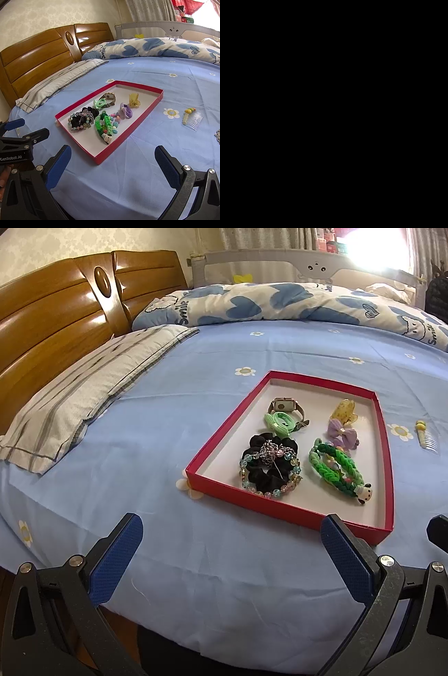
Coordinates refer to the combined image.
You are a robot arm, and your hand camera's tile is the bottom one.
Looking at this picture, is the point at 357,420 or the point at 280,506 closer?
the point at 280,506

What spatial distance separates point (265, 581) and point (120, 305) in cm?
122.3

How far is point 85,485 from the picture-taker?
0.25m

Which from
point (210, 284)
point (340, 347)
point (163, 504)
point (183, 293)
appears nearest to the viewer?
point (163, 504)

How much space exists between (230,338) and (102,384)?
17.45 inches

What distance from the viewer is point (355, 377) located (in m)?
0.39

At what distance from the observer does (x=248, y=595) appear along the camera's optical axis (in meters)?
0.15

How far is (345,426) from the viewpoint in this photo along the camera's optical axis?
287 mm

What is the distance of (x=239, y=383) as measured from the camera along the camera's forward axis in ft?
1.35

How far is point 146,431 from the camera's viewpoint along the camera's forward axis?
332 millimetres

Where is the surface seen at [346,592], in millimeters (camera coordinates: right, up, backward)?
(103, -119, -128)

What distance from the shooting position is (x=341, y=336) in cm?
60.5

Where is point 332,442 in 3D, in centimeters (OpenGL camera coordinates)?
(14.4, 1.4, -25.5)

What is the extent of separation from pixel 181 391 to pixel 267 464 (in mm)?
265

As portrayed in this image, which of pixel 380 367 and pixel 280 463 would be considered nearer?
pixel 280 463

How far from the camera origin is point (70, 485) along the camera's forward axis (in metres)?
0.26

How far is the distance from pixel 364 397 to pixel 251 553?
0.34 m
